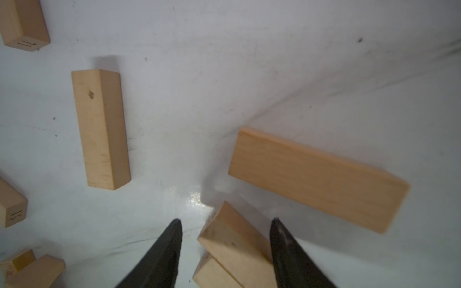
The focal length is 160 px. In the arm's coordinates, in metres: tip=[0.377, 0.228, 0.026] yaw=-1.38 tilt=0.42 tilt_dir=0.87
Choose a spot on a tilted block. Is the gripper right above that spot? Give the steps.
Tilted block: pixel (234, 242)
Where the gripper would land: (223, 227)
Offset right in the image ≈ 0.007 m
Offset up in the image ≈ -0.007 m
Image right, in the arm's axes = (cos(yaw), sin(yaw)) = (cos(-1.38), sin(-1.38)) = (0.190, -0.982)
Image up, in the arm's axes = (-sin(yaw), cos(yaw)) = (0.982, 0.190)
Move = offset right × image right + offset up × image up = 0.007 × (0.190, -0.982) + (-0.007) × (0.982, 0.190) = (-0.006, -0.008) m
New position = tip + move = (0.377, 0.228) + (-0.006, -0.008) = (0.371, 0.220) m
Length of the move = √((-0.006)² + (-0.008)²) = 0.010 m
Lined up (within 0.02 m)? 0.010 < 0.02, so yes
